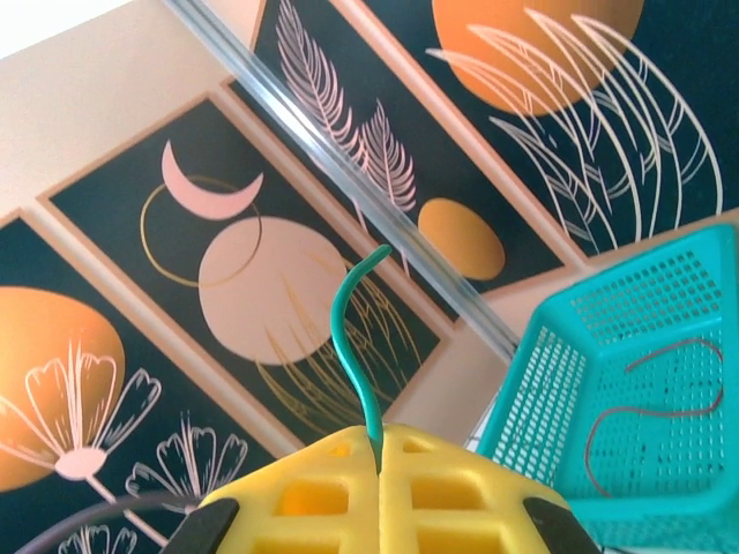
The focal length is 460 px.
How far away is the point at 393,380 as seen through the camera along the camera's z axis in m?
0.812

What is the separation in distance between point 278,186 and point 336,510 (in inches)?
30.81

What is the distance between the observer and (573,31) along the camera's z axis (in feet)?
1.520

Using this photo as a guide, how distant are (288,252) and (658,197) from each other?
54.8 cm

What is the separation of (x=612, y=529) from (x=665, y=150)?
1.254 ft

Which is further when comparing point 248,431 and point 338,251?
point 338,251

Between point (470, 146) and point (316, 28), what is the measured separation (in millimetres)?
291

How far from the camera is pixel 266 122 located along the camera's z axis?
827 millimetres

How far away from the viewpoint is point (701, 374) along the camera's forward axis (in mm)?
493

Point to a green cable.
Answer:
(340, 314)

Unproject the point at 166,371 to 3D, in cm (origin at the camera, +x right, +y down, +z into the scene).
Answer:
(-30.0, 13.2, 67.2)

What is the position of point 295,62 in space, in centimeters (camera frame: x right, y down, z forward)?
(-12.4, -36.5, 75.6)

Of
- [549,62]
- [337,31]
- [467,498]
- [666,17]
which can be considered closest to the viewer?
[467,498]

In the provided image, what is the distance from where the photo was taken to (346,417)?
764 millimetres

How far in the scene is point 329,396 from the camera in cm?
76.1

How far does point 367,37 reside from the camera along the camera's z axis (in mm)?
631

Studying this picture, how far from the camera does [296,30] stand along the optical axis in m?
0.707

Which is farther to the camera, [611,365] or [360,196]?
[360,196]
